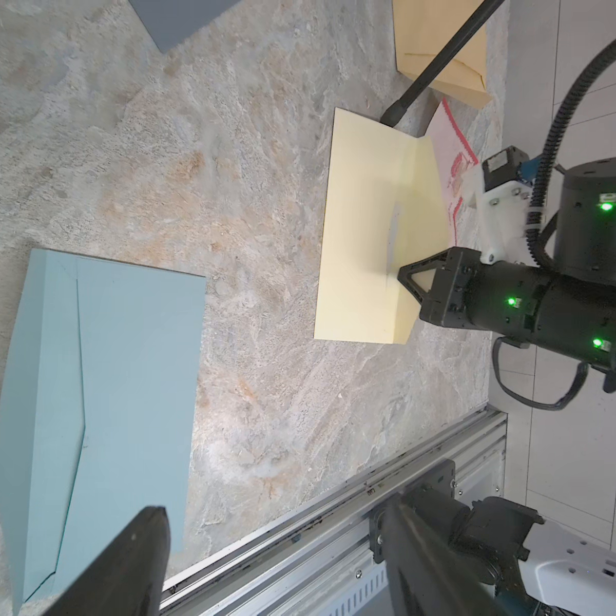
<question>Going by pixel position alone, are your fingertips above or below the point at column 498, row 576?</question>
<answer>Above</answer>
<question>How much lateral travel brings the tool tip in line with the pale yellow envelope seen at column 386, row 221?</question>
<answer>Right: 129 millimeters</answer>
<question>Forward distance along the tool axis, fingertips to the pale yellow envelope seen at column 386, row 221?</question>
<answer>353 millimeters</answer>
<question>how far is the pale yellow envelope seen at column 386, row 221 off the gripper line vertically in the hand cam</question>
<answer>Up: 5 millimeters</answer>
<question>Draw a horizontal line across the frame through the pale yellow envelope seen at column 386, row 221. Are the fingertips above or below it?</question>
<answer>Below</answer>
